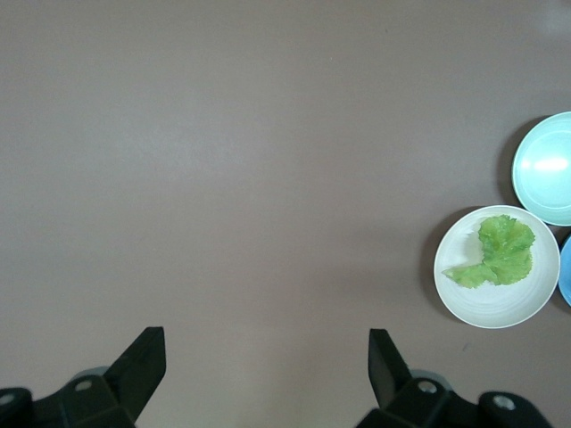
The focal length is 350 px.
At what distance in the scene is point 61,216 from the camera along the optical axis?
0.638 meters

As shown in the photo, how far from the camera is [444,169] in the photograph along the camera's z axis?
62.4 centimetres

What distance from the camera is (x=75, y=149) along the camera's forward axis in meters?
0.625

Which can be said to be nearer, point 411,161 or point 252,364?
point 411,161

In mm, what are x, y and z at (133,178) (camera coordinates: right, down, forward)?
(-283, -72, 630)

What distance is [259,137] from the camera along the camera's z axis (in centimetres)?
62.0

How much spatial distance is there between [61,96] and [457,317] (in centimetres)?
83.6

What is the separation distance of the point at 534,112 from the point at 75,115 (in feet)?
2.706

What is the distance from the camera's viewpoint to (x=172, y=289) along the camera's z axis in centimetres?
65.0

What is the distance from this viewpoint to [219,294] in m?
0.650

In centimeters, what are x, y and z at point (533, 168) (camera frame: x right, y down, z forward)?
(43.9, -8.9, 61.4)

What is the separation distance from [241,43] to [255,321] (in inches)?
19.94

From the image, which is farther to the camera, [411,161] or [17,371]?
[17,371]

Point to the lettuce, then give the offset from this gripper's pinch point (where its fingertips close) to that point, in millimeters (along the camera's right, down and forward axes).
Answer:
(499,251), offset (391, -1, 455)

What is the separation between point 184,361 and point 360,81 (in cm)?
61.7

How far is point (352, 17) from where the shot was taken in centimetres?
59.9

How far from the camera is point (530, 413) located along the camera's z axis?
0.302 ft
